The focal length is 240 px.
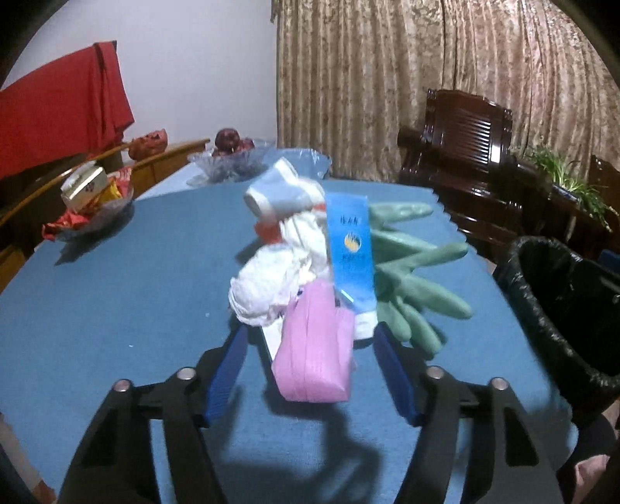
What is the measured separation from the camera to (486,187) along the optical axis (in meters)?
1.172

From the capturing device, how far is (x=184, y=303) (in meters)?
0.250

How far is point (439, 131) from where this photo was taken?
4.534ft

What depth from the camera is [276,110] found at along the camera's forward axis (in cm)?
218.5

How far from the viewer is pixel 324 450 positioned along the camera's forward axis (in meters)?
0.130

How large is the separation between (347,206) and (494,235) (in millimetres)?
1277

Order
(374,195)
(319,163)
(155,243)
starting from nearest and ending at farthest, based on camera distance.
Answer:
(155,243)
(374,195)
(319,163)

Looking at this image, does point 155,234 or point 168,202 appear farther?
point 168,202

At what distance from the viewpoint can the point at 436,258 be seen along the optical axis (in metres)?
0.202

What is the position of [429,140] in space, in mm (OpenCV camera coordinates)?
(884, -921, 1432)

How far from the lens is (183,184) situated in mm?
661

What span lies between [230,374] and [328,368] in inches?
2.34

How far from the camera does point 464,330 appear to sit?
0.205 m

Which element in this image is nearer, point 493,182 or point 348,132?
point 493,182

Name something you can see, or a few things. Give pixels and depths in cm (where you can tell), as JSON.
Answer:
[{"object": "blue tube", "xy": [351, 254], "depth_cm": 21.8}, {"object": "pink packet", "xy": [315, 345], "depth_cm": 13.5}, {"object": "bin", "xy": [562, 302]}]

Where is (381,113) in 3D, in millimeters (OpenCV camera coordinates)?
(636, -1341, 1746)

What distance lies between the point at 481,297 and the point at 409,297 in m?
0.126

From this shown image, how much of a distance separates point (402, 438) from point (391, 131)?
221.7 centimetres
